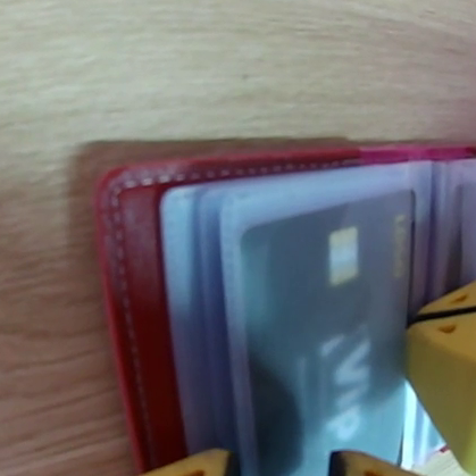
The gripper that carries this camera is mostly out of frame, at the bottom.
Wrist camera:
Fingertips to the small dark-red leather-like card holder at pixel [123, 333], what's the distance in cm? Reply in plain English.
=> About 4.3 centimeters straight-line.
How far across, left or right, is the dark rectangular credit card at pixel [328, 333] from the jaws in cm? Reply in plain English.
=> My estimate is 0.9 centimeters to the right.
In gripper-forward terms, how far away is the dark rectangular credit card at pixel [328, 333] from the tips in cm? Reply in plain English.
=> Around 2.2 centimeters to go.
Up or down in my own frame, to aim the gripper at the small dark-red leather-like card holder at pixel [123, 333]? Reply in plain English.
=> It's up in the gripper's frame.
